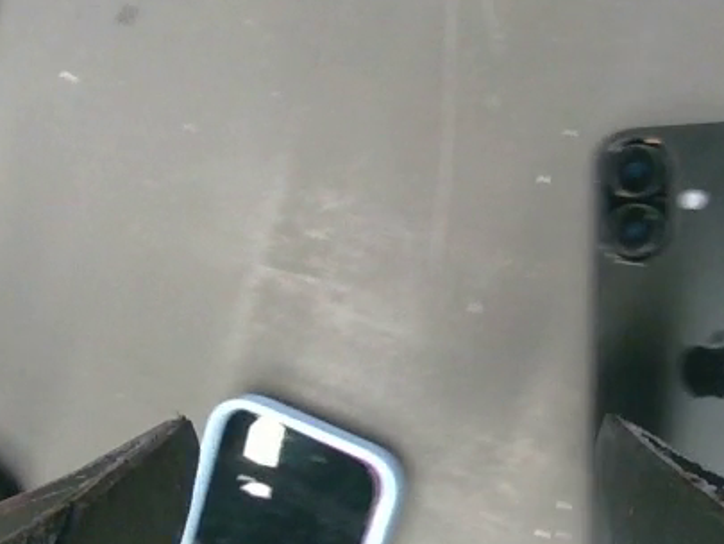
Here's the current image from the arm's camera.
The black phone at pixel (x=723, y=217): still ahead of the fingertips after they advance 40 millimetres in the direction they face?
yes
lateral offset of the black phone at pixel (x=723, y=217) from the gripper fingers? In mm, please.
right by 96
